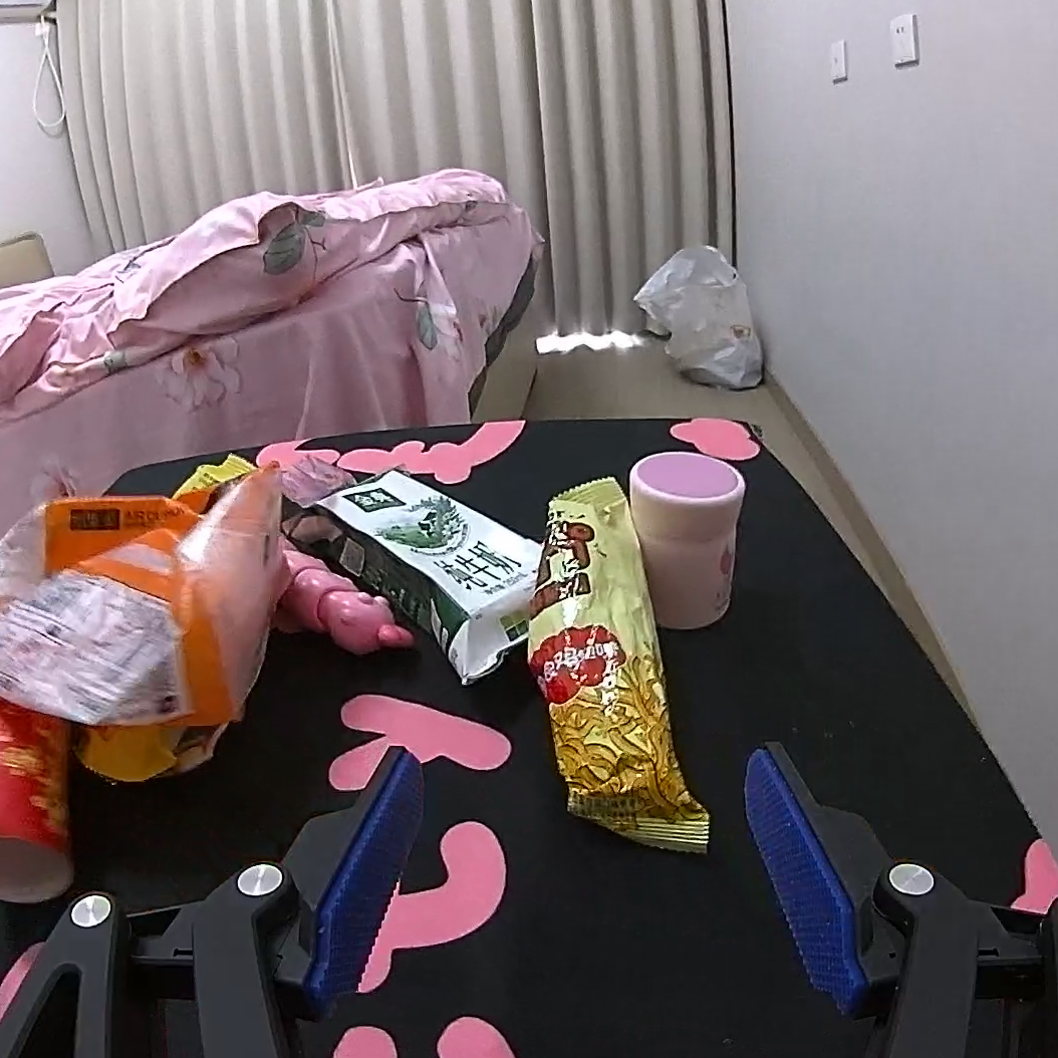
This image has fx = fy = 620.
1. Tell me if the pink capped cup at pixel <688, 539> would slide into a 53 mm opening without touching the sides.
yes
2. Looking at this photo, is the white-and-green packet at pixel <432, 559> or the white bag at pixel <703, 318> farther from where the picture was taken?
The more distant is the white bag.
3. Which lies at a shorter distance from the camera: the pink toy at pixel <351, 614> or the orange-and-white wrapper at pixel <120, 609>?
That would be the orange-and-white wrapper.
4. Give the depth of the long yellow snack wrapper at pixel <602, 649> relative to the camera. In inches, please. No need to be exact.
It's roughly 8 in from the lens.
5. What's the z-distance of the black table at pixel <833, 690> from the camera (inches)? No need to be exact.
10 in from the camera.
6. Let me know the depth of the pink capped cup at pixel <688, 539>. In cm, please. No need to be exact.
It's 25 cm away.
